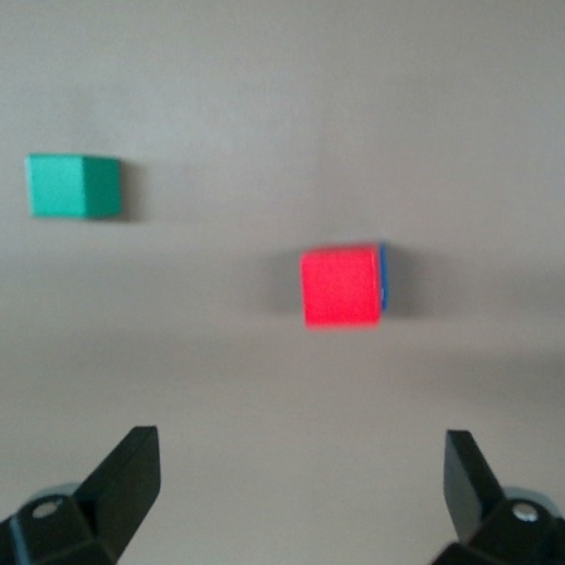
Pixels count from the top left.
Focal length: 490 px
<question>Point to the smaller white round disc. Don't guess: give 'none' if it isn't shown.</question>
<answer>none</answer>
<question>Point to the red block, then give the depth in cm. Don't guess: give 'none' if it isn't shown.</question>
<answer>(341, 287), 31.7 centimeters</answer>
